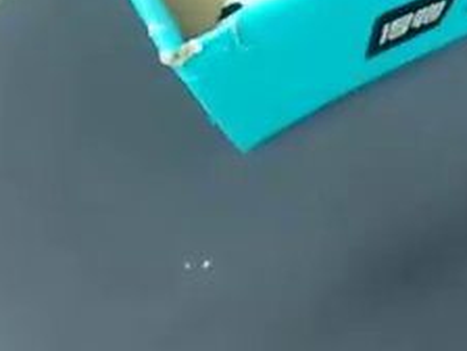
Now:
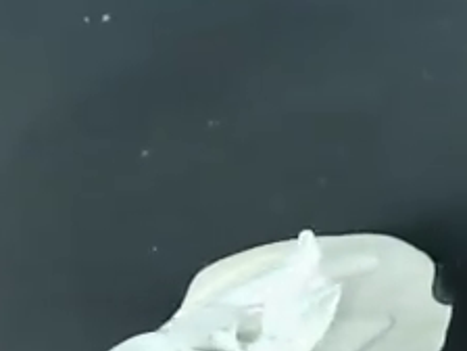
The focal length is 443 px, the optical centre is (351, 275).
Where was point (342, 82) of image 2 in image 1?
[427, 308]
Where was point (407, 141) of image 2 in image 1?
out of view
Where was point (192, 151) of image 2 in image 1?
out of view
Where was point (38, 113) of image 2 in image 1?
out of view
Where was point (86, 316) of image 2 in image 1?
out of view
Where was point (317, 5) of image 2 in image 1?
[397, 233]
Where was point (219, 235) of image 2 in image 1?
out of view
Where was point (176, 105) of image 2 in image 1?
[296, 346]
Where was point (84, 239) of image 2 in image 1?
out of view
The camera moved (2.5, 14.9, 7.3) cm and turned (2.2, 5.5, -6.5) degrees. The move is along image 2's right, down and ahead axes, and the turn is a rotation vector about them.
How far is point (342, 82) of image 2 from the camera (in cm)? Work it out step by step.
In image 1: (427, 308)
Lens distortion: too large to triangulate
Estimated depth ≈ 23.7 cm
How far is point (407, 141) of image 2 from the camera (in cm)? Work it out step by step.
In image 1: out of view, so can't triangulate
Estimated depth ≈ 24.4 cm
